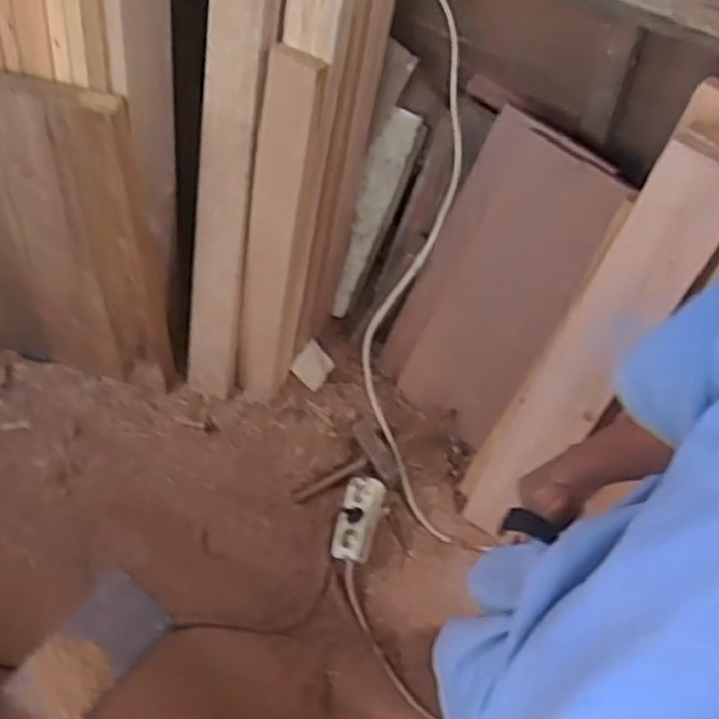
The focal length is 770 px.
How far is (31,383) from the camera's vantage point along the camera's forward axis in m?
1.619

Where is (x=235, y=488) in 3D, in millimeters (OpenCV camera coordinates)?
(-241, 251, 1481)

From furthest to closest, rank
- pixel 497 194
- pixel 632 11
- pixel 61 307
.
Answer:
pixel 61 307 > pixel 497 194 > pixel 632 11

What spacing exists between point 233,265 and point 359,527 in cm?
55.0

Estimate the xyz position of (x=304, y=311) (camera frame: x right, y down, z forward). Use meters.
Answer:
(-0.118, -0.102, 1.648)

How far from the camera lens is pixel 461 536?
1414 millimetres

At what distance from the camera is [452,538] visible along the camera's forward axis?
1412 millimetres

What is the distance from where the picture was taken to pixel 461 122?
55.35 inches

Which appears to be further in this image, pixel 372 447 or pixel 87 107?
pixel 372 447

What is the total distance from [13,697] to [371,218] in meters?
1.153

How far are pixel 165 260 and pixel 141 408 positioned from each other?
31.9 cm

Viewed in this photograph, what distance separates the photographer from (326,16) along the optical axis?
1133 millimetres

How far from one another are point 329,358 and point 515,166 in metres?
0.608

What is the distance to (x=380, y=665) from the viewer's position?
134.6cm

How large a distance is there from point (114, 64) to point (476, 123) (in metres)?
0.623

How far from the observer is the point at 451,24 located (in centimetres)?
136.4

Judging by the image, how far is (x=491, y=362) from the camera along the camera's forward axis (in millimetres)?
1477

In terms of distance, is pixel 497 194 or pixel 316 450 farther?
pixel 316 450

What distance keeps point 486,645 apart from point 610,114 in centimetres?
100.6

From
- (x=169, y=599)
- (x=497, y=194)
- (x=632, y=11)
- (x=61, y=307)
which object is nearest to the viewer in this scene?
(x=632, y=11)

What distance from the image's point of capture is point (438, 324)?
1452 millimetres

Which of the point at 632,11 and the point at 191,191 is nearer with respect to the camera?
the point at 632,11

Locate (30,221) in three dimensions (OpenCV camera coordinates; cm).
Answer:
(-59.4, -24.9, 138.9)
